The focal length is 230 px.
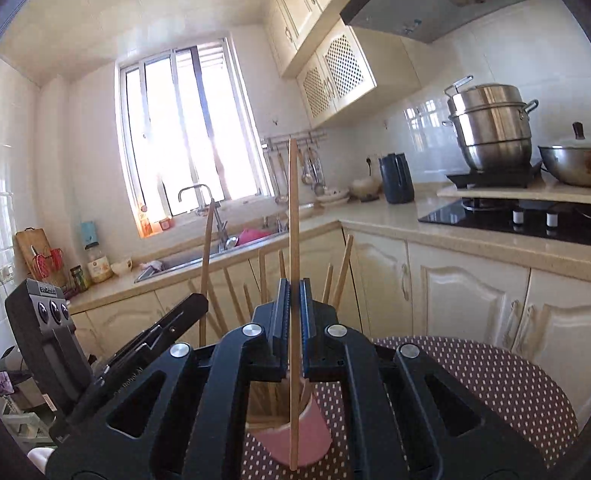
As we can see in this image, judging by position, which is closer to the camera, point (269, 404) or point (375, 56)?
point (269, 404)

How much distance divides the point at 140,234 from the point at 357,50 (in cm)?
160.1

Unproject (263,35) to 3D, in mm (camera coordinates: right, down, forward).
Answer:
(-243, -1574, 1271)

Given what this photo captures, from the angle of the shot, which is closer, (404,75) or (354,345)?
(354,345)

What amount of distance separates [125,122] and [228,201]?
995mm

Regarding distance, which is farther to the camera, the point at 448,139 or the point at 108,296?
the point at 448,139

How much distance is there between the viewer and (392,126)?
121.4 cm

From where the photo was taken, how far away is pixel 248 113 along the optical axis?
140.5cm

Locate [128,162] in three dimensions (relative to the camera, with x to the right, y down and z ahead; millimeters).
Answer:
(-1129, -502, 1206)

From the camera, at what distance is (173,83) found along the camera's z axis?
4.071ft

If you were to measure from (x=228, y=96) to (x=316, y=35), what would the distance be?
2.626ft

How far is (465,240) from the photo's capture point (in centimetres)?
43.7

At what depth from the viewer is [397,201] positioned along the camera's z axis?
0.982 metres

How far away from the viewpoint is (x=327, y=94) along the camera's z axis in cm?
117.7

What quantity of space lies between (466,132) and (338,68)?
0.815 m

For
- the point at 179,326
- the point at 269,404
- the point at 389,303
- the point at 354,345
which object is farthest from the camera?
the point at 389,303

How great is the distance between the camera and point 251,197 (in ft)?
5.028

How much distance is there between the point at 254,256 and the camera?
36.37 inches

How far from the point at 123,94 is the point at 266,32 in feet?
3.936

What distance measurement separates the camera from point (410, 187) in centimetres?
96.0

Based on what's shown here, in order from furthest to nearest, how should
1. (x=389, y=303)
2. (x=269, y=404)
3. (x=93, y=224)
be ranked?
1. (x=93, y=224)
2. (x=389, y=303)
3. (x=269, y=404)

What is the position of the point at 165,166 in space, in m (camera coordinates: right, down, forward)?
(-0.878, -0.486, 1.345)

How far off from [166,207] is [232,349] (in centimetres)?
156.5
